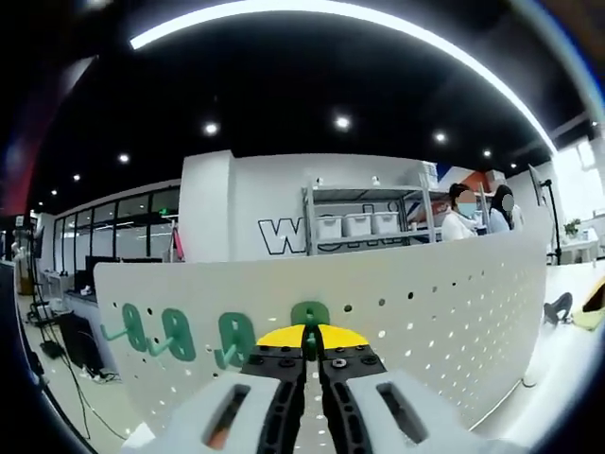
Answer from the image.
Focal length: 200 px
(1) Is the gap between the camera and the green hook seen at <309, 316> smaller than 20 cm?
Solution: Yes
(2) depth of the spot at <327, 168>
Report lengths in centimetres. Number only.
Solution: 276.2
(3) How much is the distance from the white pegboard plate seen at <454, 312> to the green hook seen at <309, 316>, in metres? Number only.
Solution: 0.135
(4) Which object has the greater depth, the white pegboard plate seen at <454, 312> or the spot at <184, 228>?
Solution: spot at <184, 228>
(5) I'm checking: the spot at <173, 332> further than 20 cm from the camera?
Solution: No
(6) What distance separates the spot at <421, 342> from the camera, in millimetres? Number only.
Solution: 130
